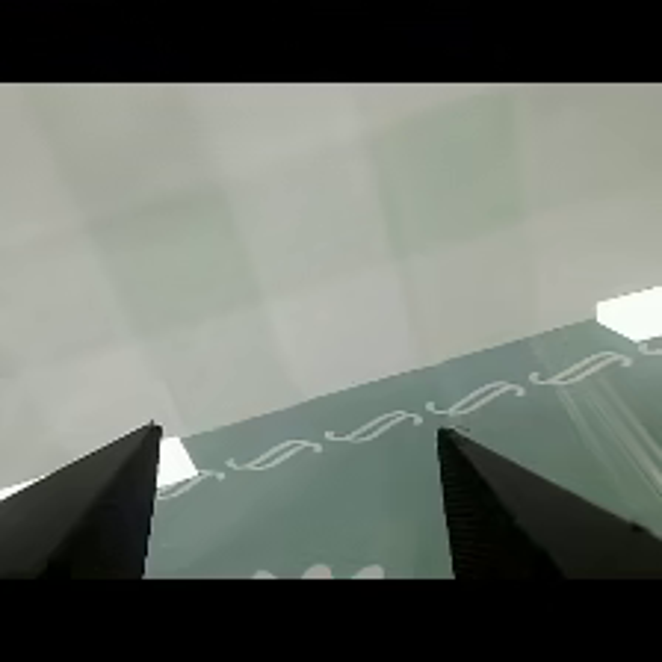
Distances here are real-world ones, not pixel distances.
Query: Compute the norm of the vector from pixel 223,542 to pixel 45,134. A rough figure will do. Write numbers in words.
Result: sixteen centimetres
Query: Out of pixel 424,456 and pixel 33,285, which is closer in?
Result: pixel 33,285
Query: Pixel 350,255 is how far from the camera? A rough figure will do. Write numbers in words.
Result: twenty-one centimetres
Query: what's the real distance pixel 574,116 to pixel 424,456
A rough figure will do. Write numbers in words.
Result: twelve centimetres
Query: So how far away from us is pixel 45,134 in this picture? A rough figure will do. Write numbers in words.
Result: nineteen centimetres
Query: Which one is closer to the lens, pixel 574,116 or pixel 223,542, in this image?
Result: pixel 574,116
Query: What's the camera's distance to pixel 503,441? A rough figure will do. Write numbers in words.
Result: twenty-five centimetres
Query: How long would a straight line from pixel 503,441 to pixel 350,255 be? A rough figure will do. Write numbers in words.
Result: nine centimetres
